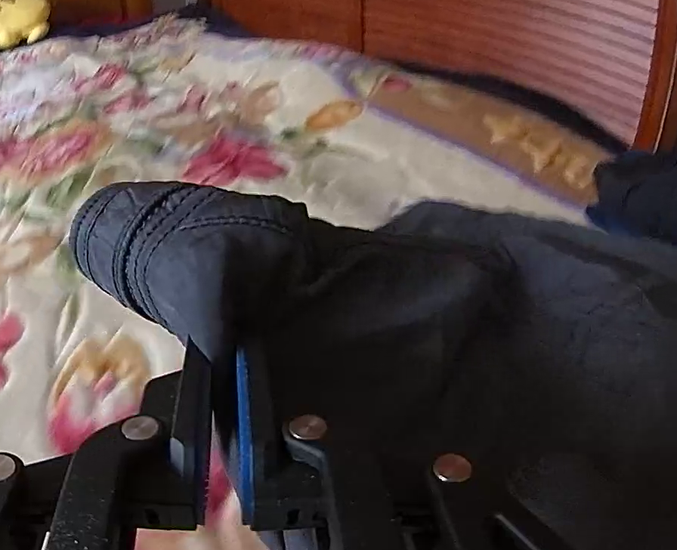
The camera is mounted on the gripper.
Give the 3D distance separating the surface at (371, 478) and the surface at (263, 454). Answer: 1.9 centimetres
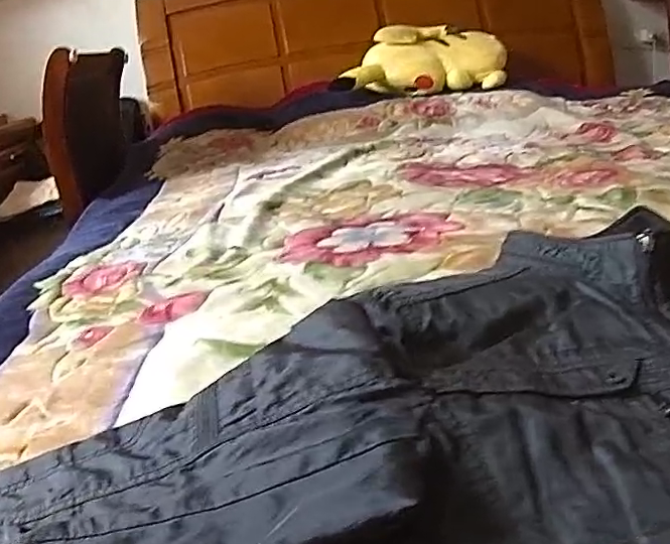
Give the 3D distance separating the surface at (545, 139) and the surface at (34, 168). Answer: 140.0 centimetres
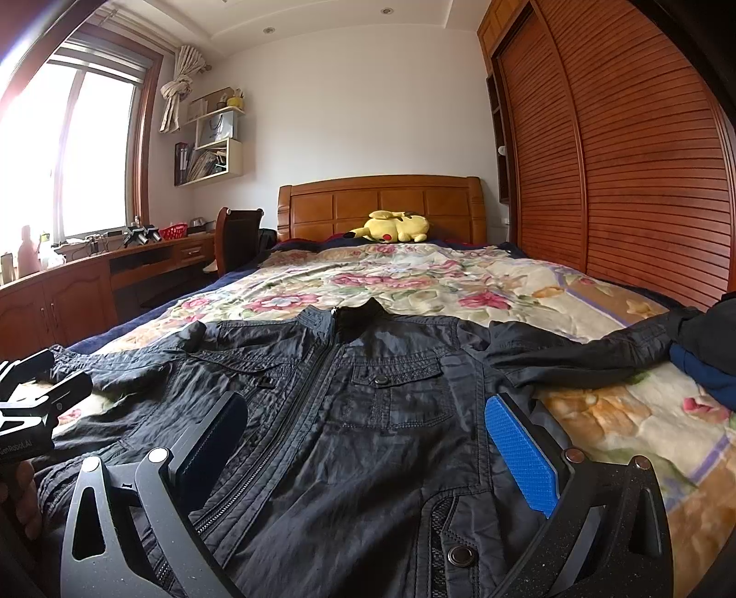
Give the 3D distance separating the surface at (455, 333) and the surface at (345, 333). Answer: 17.5 centimetres
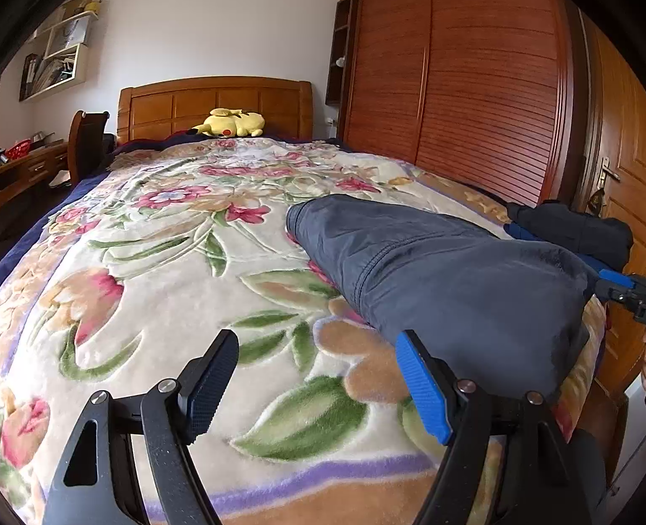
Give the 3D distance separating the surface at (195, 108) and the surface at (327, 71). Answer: 106.0 centimetres
